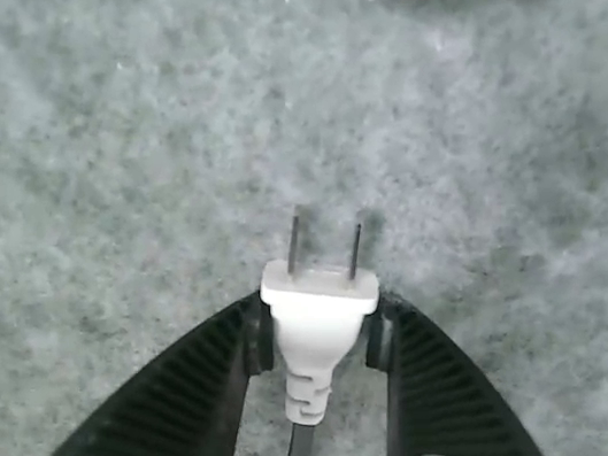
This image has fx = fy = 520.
From the viewpoint of this photo, the held plug at x=322, y=290 is 0.109 m away.
The camera sees the point at x=351, y=245 at a depth of 0.115 m.
The direct distance between the point at x=340, y=324 and the held plug at x=322, y=290 works out to 0.009 m.
As far as I can tell, the point at x=340, y=324 is 0.111 m from the camera.
The camera sees the point at x=166, y=406 at a depth of 0.089 m.
